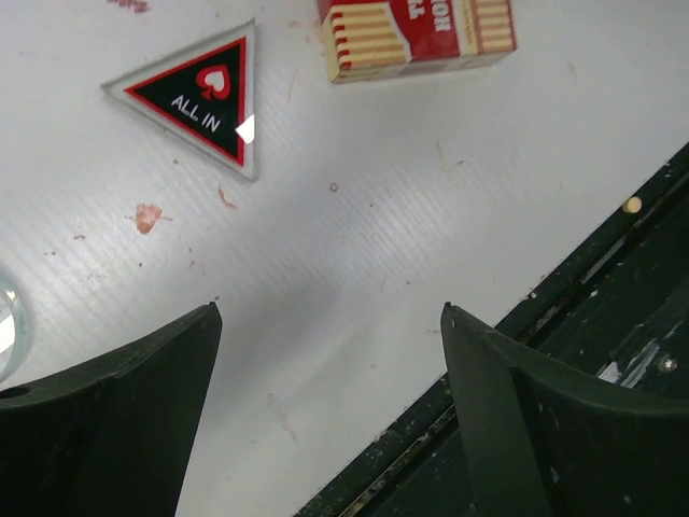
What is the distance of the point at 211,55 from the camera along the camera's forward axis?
0.180 meters

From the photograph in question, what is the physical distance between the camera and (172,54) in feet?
0.591

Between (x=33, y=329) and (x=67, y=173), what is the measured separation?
0.219 ft

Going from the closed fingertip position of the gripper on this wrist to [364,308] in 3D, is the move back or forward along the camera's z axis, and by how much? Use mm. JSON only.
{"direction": "forward", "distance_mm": 66}

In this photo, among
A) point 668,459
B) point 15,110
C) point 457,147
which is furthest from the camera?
point 457,147

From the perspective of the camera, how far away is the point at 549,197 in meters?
0.239

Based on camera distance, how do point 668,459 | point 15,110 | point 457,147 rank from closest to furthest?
point 668,459 < point 15,110 < point 457,147

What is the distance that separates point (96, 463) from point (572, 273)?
253mm

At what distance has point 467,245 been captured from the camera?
228mm

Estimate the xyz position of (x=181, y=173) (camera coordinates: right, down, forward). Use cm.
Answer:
(-7.4, -4.0, 18.6)

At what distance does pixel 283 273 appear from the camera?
0.202 m

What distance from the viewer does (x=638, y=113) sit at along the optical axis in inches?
9.89

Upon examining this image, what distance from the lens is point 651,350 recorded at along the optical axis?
26.8 centimetres

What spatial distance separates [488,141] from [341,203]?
88 mm

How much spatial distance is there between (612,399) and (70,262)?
196 mm

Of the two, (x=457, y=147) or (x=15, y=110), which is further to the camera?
(x=457, y=147)

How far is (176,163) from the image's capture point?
0.185 metres

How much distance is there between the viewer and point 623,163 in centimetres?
25.2

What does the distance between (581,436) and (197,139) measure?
0.174 m

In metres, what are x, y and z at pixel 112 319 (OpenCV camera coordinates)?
(-0.103, 0.024, 0.183)

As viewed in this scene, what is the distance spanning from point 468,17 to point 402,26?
0.034 meters

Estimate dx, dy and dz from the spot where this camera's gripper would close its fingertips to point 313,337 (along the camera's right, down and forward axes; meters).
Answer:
(-0.010, 0.018, 0.060)

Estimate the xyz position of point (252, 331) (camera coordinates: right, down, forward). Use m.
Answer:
(-0.045, 0.032, 0.200)

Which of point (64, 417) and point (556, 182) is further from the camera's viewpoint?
point (556, 182)

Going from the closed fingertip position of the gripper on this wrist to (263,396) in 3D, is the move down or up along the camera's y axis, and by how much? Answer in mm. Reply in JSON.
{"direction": "down", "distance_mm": 46}

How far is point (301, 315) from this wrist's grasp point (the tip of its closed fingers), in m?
0.059

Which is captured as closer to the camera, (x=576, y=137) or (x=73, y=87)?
(x=73, y=87)
